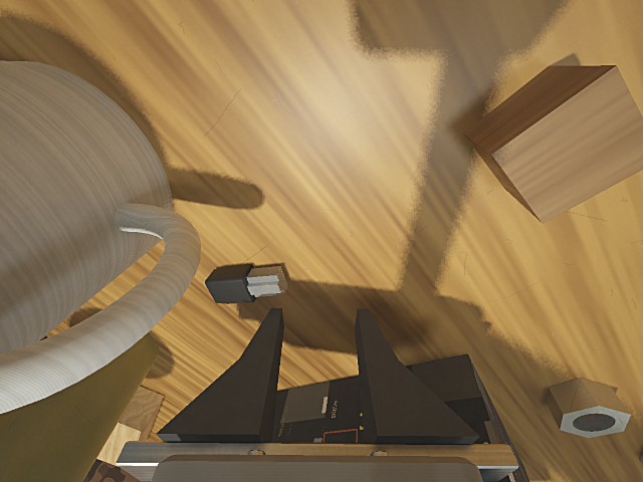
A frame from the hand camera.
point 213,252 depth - 13.0 cm
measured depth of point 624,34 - 7.0 cm
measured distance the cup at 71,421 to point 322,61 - 18.3 cm
